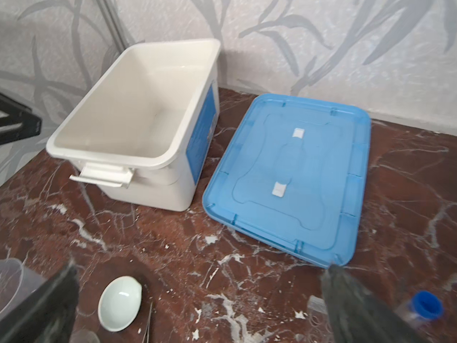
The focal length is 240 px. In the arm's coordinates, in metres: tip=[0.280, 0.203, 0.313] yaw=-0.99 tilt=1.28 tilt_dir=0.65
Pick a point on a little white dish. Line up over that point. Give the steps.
Little white dish: pixel (121, 297)
Going straight down, the gripper lands: below the image
Offset right in the image ≈ -0.180 m
Offset up in the image ≈ 0.077 m
Image right, in the arm's axes = (cos(yaw), sin(yaw)) = (cos(-0.99), sin(-0.99)) = (0.549, -0.836)
Image up, in the arm's axes = (-sin(yaw), cos(yaw)) = (0.836, 0.549)
Move = offset right * image right + offset up * image up = -0.180 * (0.549, -0.836) + 0.077 * (0.836, 0.549) = (-0.034, 0.193) m
Target = tip + move = (0.280, 0.203) + (-0.034, 0.193) = (0.246, 0.396) m
Length of the move = sqrt((-0.034)^2 + 0.193^2) = 0.196 m
Already lined up (within 0.02 m)? 0.196 >= 0.02, so no
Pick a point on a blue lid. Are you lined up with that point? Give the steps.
Blue lid: pixel (287, 184)
Going straight down, the gripper lands: below the image
Offset right in the image ≈ 0.107 m
Offset up in the image ≈ 0.231 m
Image right, in the arm's axes = (cos(yaw), sin(yaw)) = (cos(-0.99), sin(-0.99)) = (0.549, -0.836)
Image up, in the arm's axes = (-sin(yaw), cos(yaw)) = (0.836, 0.549)
Move = offset right * image right + offset up * image up = 0.107 * (0.549, -0.836) + 0.231 * (0.836, 0.549) = (0.252, 0.037) m
Target = tip + move = (0.280, 0.203) + (0.252, 0.037) = (0.532, 0.240) m
Length of the move = sqrt(0.252^2 + 0.037^2) = 0.255 m
Lined up (within 0.02 m)? 0.255 >= 0.02, so no
